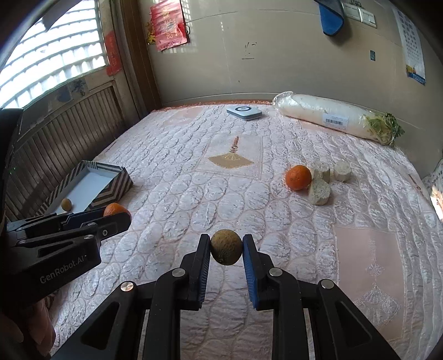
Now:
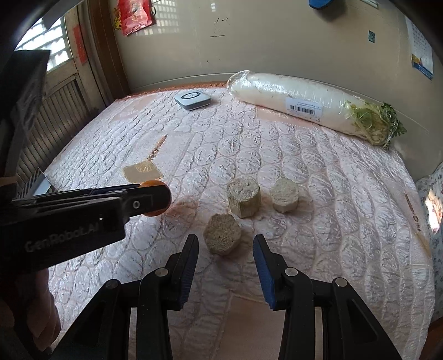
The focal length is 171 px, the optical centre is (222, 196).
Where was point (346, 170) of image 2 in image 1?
[369, 160]
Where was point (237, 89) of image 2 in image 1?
[284, 106]
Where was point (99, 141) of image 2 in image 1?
[159, 140]
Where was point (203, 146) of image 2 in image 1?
[275, 145]
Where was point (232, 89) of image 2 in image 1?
[279, 105]
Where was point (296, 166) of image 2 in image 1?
[340, 157]
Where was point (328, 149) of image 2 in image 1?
[355, 148]
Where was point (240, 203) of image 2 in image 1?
[322, 173]
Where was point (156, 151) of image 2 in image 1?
[235, 147]
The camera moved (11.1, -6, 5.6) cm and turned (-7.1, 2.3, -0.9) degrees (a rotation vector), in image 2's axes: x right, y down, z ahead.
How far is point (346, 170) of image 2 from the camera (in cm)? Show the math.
Match in image 1: (369, 160)
Lens distortion: too large to triangulate
Estimated depth ≈ 17.2 cm
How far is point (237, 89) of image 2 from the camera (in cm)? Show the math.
Match in image 1: (284, 106)
Lens distortion: too large to triangulate
Estimated depth ≈ 26.7 cm
